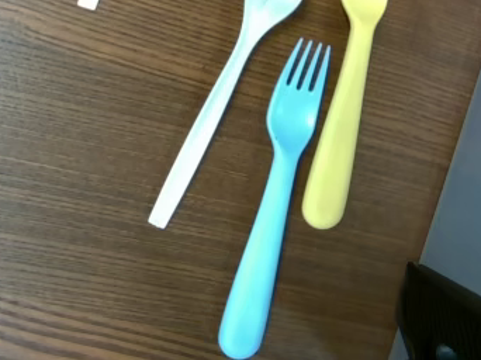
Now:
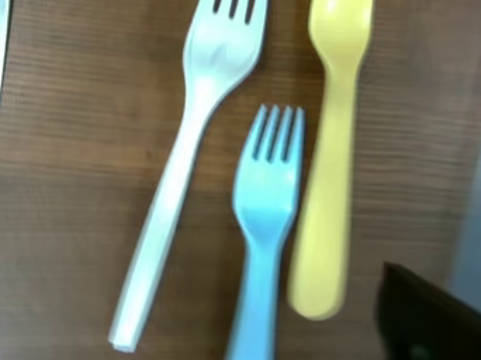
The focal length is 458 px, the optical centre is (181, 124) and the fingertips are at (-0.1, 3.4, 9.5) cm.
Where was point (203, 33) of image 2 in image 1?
out of view
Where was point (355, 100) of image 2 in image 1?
[370, 54]
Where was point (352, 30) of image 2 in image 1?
out of view
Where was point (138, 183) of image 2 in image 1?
[193, 88]
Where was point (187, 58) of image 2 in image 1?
out of view
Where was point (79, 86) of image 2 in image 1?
[160, 3]
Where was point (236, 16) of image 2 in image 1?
out of view
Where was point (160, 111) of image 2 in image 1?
[218, 36]
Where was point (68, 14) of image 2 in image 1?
out of view
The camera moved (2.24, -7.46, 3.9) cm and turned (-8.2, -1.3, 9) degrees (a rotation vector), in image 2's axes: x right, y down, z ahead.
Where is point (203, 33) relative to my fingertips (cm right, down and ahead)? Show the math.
In image 1: out of view, so can't triangulate
Depth: about 16.7 cm
Right of the camera = (x - centre x) * depth / focal length = (203 - 181) * 16.7 / 458 = 0.8 cm
Down from the camera = (y - centre y) * depth / focal length = (33 - 124) * 16.7 / 458 = -3.3 cm
From the fingertips = (right, down, depth) - fingertips = (0.8, -3.3, 16.7) - (-0.1, 3.4, 9.5) = (0.9, -6.7, 7.2) cm
Between the fingers? no
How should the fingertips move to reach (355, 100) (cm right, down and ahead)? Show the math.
In image 1: (370, 54)
Lens distortion: small
Corrected for the turn = (370, 54) rotated by (8.2, 1.3, -9) degrees = (370, -47)
Parallax in y = -47 - 100 = -147 px
Pixels from centre = -47 - 124 = -171 px
Depth = (focal length * move down - pixels from centre * move ahead) / parallax = (458 * (-7.46) - (-171) * 3.9) / (-147) = (-3416.68 - (-666.9)) / (-147) = -2749.78 / (-147) = 18.7 cm
Right of the camera = (x - centre x) * depth / focal length = (355 - 181) * 18.7 / 458 = 7.1 cm
Down from the camera = (y - centre y) * depth / focal length = (100 - 124) * 18.7 / 458 = -1.0 cm
From the fingertips = (right, down, depth) - fingertips = (7.1, -1.0, 18.7) - (-0.1, 3.4, 9.5) = (7.2, -4.4, 9.2) cm
Between the fingers? no
